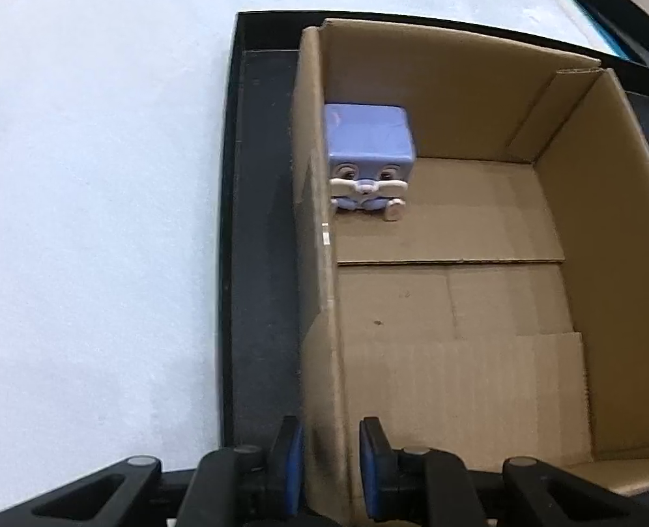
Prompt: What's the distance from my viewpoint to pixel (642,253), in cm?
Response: 19.4 centimetres

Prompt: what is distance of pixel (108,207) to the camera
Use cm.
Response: 26.0 centimetres

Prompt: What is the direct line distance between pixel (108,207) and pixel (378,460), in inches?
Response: 8.7 inches

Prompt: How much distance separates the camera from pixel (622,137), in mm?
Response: 203 millimetres

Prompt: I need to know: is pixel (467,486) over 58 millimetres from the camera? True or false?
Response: true

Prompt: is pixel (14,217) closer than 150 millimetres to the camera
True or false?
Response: false

